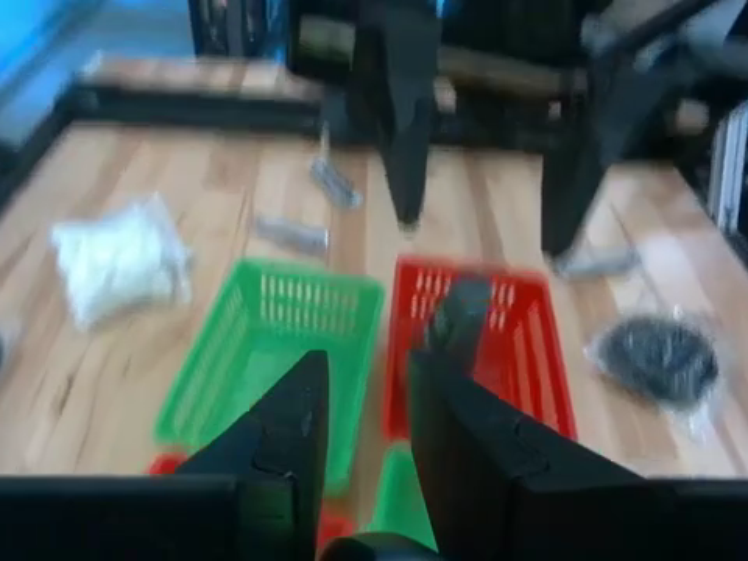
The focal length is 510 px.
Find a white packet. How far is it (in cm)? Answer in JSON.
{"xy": [125, 256], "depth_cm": 40.1}
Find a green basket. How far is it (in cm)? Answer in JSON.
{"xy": [290, 310], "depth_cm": 40.2}
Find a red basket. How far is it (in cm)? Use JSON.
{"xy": [519, 371], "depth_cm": 37.6}
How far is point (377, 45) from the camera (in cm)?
18.5
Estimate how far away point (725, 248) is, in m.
0.496
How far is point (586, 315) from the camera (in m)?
0.430
